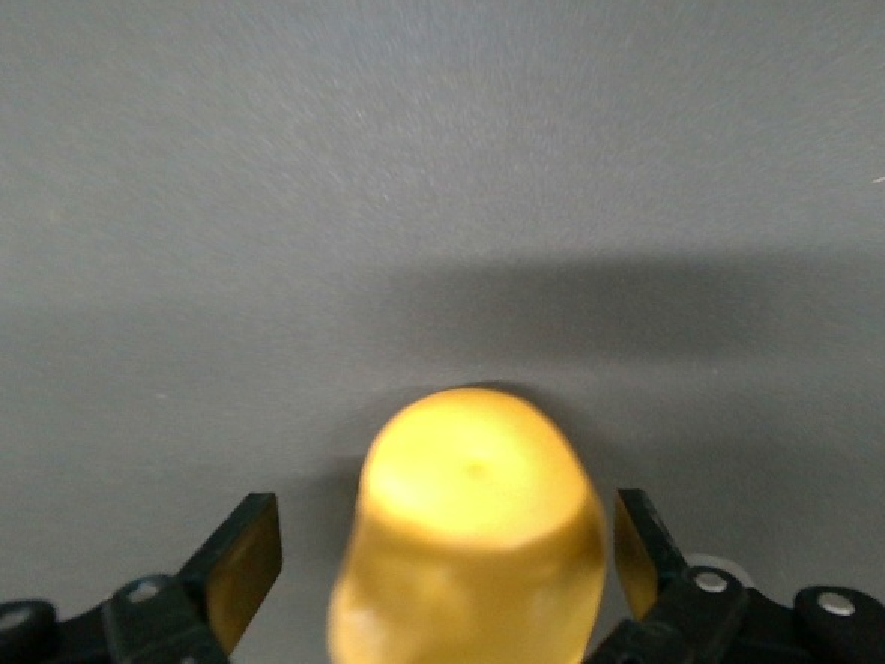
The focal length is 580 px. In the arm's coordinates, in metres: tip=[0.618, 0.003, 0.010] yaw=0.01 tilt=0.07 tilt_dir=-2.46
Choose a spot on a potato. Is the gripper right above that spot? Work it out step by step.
Potato: pixel (474, 522)
Where the gripper would land: (448, 530)
Offset right in the picture ~ 0.010 m
Offset up in the picture ~ 0.016 m
Picture right, in the arm's axes = (cos(yaw), sin(yaw)) = (cos(0.01), sin(0.01)) = (1.000, 0.010)
Picture up, in the arm's axes = (-sin(yaw), cos(yaw)) = (-0.010, 1.000)
Move = offset right * picture right + offset up * picture up = 0.010 * (1.000, 0.010) + 0.016 * (-0.010, 1.000) = (0.010, 0.016) m
Target = tip + move = (0.618, 0.003) + (0.010, 0.016) = (0.628, 0.019) m
Length of the move = sqrt(0.010**2 + 0.016**2) = 0.019 m
Lined up (within 0.02 m)? 0.019 < 0.02, so yes
